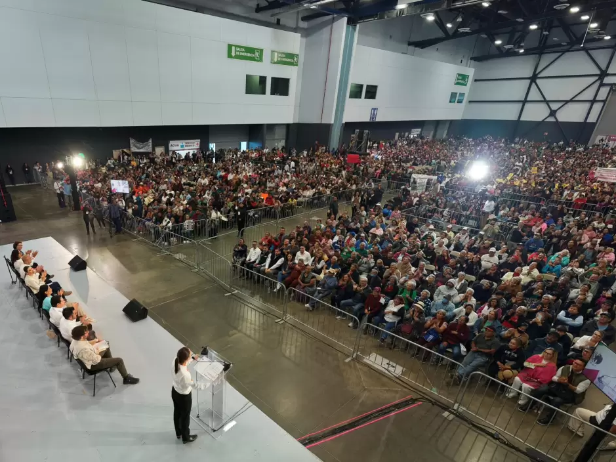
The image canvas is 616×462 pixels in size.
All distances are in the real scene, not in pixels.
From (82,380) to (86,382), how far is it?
84 millimetres

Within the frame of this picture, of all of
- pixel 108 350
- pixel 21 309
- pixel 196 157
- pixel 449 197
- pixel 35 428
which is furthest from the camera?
pixel 196 157

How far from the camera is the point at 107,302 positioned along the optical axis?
7.60 metres

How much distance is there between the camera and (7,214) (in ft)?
40.3

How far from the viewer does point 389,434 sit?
4974 mm

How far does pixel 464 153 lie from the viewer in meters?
30.6

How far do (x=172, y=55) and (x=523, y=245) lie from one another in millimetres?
21163

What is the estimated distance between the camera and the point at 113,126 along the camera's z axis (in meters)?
19.8

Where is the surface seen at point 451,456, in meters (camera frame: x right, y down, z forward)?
(2.14, 3.36, 4.75)

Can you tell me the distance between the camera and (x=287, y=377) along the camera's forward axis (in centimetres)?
600

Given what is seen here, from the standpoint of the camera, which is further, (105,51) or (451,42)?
(451,42)

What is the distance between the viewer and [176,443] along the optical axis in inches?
174

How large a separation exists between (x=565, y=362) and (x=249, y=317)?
6306 mm

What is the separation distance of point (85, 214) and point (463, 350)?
1260 centimetres

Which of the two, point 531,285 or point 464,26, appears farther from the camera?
point 464,26

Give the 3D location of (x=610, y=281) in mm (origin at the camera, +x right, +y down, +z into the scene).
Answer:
(7176, 1207, 7573)

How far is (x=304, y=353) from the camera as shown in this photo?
262 inches

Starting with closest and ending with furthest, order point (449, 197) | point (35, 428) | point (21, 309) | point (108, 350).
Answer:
point (35, 428) → point (108, 350) → point (21, 309) → point (449, 197)

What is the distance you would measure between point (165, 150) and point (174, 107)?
3.98 metres

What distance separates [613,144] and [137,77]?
42.7 meters

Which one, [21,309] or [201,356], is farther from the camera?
[21,309]

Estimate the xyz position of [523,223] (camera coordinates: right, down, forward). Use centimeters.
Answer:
(755, -26, 1119)

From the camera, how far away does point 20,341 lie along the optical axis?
19.7 feet
